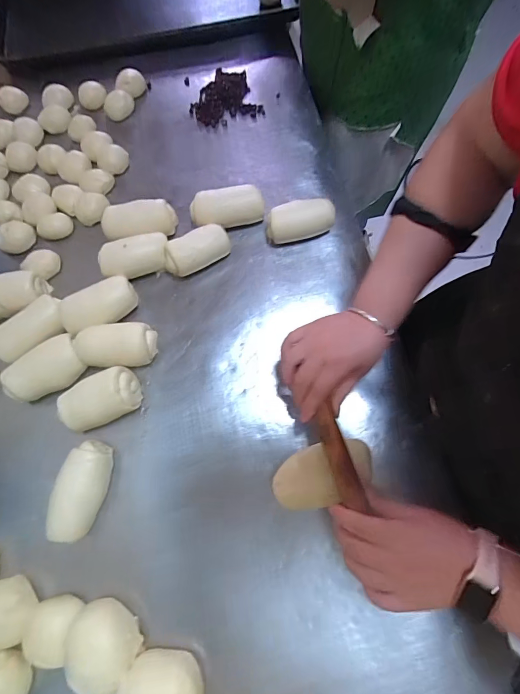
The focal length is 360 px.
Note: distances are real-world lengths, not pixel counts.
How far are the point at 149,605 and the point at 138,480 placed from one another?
0.428 ft

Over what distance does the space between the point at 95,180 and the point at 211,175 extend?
0.594 ft

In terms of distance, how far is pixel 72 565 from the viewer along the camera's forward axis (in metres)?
0.43

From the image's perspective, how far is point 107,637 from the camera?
37.2 cm

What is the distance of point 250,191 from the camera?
0.53m

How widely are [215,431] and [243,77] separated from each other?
619mm

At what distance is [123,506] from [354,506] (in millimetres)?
273

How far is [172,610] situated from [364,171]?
809mm

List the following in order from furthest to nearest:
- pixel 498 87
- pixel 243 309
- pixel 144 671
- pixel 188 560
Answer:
pixel 243 309, pixel 188 560, pixel 144 671, pixel 498 87

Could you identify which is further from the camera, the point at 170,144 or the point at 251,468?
the point at 170,144

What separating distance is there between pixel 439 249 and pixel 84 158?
556mm

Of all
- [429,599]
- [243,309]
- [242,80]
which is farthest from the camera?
[242,80]

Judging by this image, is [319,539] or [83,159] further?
[83,159]

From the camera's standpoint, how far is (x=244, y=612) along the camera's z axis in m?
0.40

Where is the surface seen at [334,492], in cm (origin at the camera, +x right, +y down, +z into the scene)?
(8.6, 16.4, 41.0)

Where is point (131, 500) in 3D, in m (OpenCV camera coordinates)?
(-0.153, 0.183, 0.444)

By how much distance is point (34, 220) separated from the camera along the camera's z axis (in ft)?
1.85

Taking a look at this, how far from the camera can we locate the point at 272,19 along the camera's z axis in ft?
2.17

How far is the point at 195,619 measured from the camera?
1.305 ft

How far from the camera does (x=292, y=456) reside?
0.43 m

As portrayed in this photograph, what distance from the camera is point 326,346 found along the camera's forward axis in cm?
38.7

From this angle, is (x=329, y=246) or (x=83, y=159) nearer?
(x=329, y=246)

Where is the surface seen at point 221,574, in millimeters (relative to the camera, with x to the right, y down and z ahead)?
(-42, 254, 413)
